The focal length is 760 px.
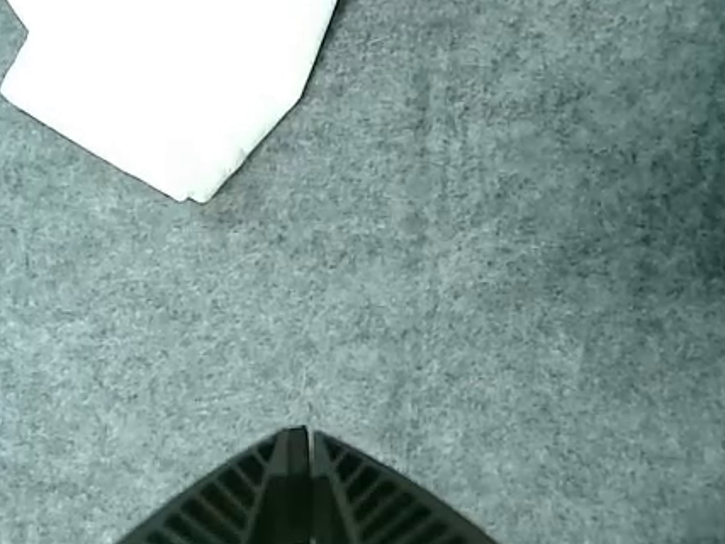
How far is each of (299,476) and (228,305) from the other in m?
0.139

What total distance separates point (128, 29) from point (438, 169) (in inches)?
4.28

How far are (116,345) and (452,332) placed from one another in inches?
4.56

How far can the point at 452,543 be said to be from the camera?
97 mm

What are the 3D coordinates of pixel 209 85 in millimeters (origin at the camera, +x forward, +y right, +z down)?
(246, -48, -59)

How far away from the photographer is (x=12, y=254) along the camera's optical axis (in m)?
0.272

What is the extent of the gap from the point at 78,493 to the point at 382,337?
12.3 centimetres

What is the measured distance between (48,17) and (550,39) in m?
0.161

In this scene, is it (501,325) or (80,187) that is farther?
(80,187)

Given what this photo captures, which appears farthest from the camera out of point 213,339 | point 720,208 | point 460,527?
point 213,339

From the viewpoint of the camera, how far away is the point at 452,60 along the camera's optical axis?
23.7 cm

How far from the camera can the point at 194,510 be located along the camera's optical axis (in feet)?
0.352

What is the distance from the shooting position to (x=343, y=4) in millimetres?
245

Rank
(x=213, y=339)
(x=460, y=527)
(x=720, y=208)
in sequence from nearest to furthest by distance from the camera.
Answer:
(x=460, y=527), (x=720, y=208), (x=213, y=339)

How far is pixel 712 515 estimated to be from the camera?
0.706 ft

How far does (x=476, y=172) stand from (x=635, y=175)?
45mm

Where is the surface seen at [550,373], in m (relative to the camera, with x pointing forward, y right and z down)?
(0.227, 0.056, 0.030)

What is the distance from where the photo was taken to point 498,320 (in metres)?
0.231

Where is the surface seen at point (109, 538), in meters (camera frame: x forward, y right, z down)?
(0.263, -0.088, 0.093)

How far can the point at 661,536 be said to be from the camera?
218 mm

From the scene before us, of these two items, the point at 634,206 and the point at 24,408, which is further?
the point at 24,408

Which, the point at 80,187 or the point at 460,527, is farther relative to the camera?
the point at 80,187

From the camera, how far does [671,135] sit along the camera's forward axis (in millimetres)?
222
